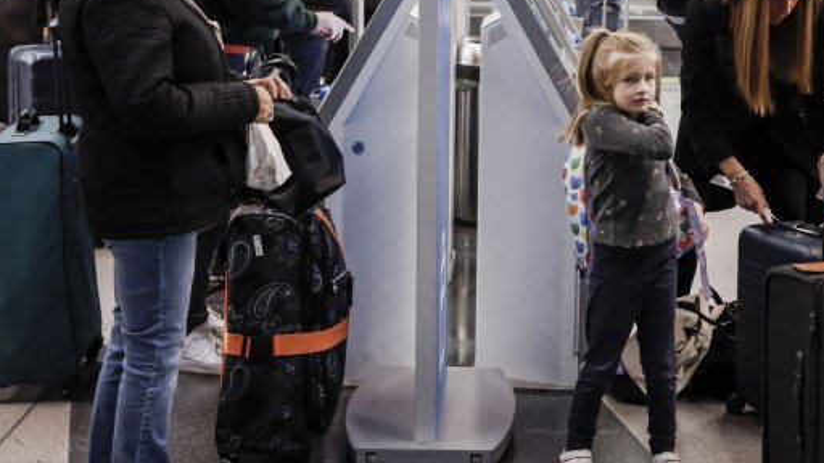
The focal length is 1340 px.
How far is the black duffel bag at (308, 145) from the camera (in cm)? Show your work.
Opposite edges: (284, 58), (286, 212)
Real size across the line of sight ≈ 32.9 cm
Apparent size = √((286 - 284)² + (212 - 58)²) = 154 px
Distance from the camera = focal length × real size / apparent size = 1340 × 32.9 / 154 = 286.3 cm
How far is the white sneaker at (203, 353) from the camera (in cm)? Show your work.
Opposite edges: (203, 324), (203, 375)
Real size across the line of sight ≈ 14.3 cm
Apparent size = 375 - 324 = 51 px
Distance from the camera = focal length × real size / apparent size = 1340 × 14.3 / 51 = 375.7 cm
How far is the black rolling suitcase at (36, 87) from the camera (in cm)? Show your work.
Opposite edges: (41, 43), (42, 116)
Real size across the line of sight ≈ 28.7 cm
Apparent size = √((42 - 41)² + (116 - 43)²) = 73 px
Distance from the camera = focal length × real size / apparent size = 1340 × 28.7 / 73 = 526.8 cm
